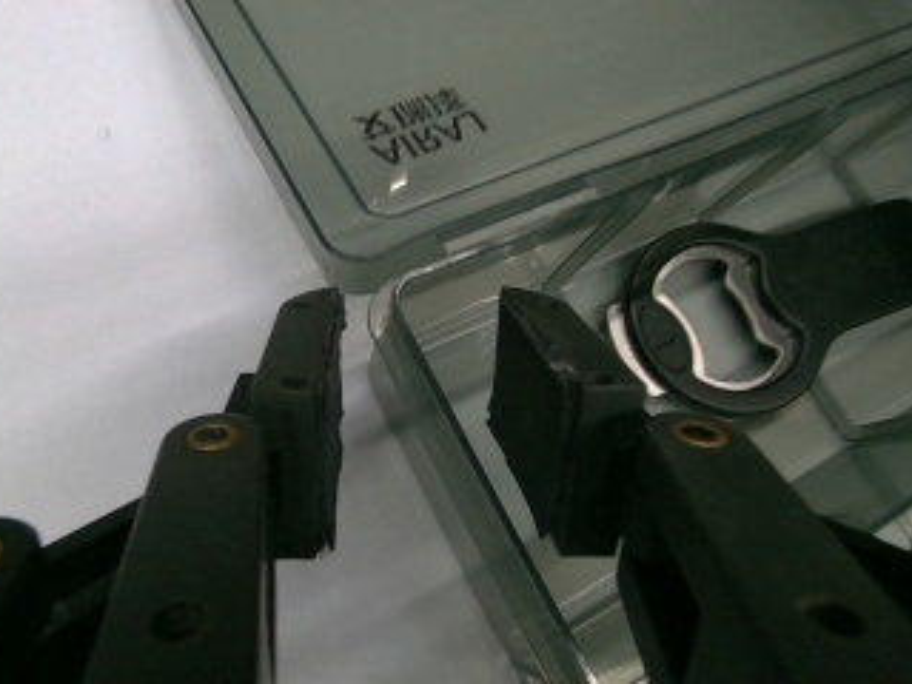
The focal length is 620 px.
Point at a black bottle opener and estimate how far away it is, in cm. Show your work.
Position in the image: (816, 277)
Edge pixels: (780, 234), (800, 395)
Size in pixels = √((800 − 780)² + (395 − 234)²) = 162 px
True size ≈ 3.8 cm
Distance from the camera = focal length × true size / size in pixels = 620 × 3.8 / 162 = 14.5 cm
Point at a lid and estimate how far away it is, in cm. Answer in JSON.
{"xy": [448, 112], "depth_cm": 13.4}
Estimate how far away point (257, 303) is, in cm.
13.4
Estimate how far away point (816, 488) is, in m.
0.137
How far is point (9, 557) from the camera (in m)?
0.057
